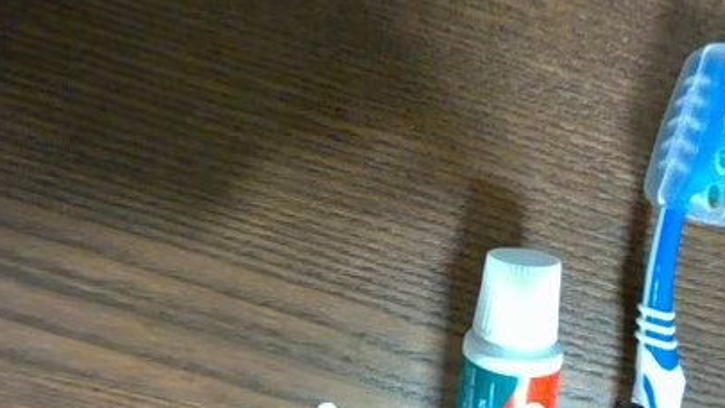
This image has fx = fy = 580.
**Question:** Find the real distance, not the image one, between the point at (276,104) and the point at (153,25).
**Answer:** Estimated: 3.1 centimetres.

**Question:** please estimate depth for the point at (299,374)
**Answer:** The depth is 13.9 centimetres.

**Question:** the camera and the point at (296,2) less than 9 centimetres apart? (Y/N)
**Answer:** N

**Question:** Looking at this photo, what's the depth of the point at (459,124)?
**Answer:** The depth is 13.2 centimetres.

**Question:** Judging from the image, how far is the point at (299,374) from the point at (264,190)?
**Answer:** I'd say 4.5 centimetres.

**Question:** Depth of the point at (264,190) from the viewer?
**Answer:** About 13.5 centimetres from the camera.

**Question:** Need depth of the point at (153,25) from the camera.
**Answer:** Maybe 13.1 centimetres.

